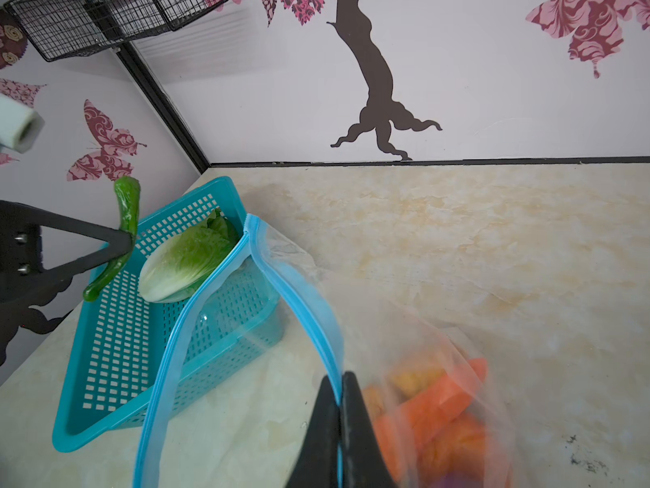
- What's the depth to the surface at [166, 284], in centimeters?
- 46.3 centimeters
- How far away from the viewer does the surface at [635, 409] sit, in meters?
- 0.244 meters
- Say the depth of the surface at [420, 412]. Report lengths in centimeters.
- 26.0 centimeters
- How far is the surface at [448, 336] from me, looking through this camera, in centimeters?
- 33.2 centimeters
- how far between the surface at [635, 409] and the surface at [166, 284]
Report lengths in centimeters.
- 59.1 centimeters
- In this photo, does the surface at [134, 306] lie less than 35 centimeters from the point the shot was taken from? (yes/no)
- No
